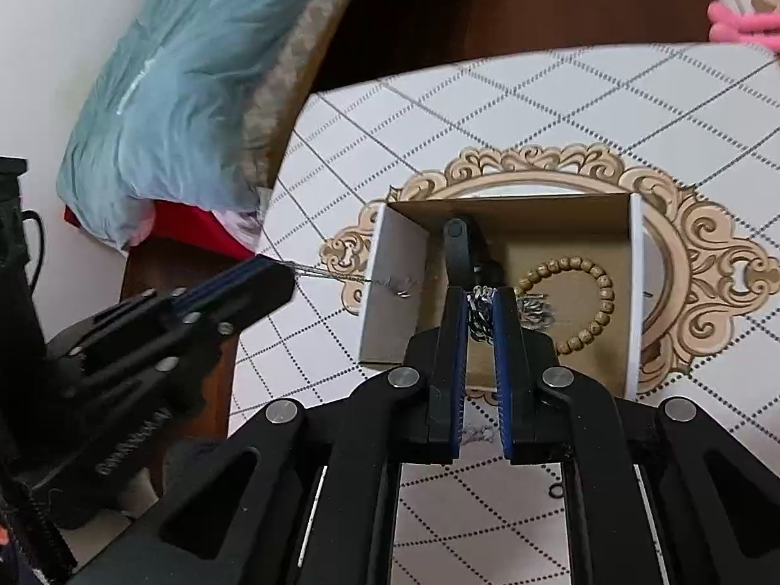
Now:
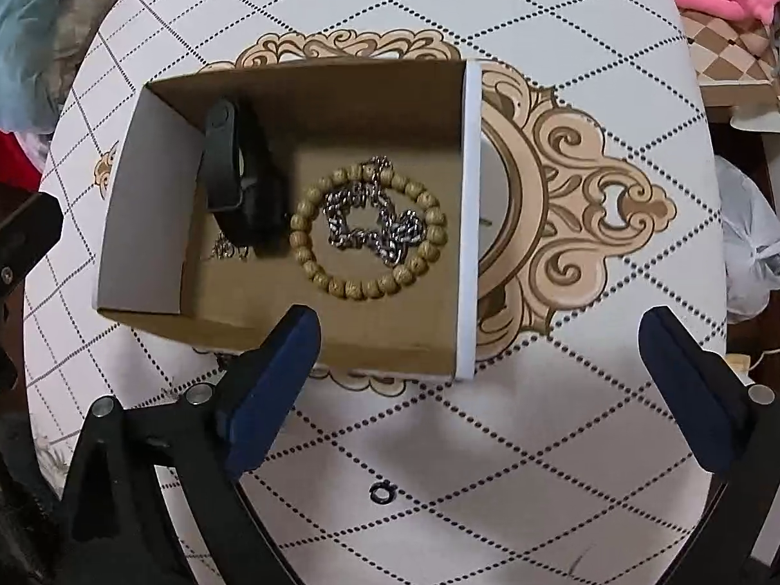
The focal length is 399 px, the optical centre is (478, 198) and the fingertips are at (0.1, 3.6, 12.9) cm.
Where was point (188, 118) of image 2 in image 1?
[423, 225]
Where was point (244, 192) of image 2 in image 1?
[476, 279]
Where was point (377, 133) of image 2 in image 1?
[565, 232]
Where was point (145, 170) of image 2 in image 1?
[393, 261]
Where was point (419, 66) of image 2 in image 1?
[599, 197]
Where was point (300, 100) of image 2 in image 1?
[509, 215]
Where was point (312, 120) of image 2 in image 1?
[517, 225]
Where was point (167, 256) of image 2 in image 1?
[406, 319]
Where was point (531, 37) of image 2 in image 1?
[675, 143]
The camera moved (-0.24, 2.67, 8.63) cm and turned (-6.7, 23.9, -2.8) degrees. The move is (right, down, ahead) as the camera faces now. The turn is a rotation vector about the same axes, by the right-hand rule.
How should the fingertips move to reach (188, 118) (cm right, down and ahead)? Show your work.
Match in image 1: (423, 225)
Lens distortion: too large to triangulate
Estimated depth ≈ 18.6 cm
Right of the camera ≈ -17.1 cm
Down from the camera ≈ -4.7 cm
Offset = (right, down, depth) - fingertips = (-17.1, -4.7, 18.6) - (0.1, 3.6, 12.9) = (-17.2, -8.3, 5.7) cm
Would the fingertips close on that exact spot? no
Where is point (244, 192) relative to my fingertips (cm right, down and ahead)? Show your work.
Match in image 1: (476, 279)
Lens distortion: too large to triangulate
Estimated depth ≈ 16.3 cm
Right of the camera ≈ -10.9 cm
Down from the camera ≈ -0.3 cm
Offset = (right, down, depth) - fingertips = (-10.9, -0.3, 16.3) - (0.1, 3.6, 12.9) = (-11.0, -3.9, 3.4) cm
Would the fingertips close on that exact spot? no
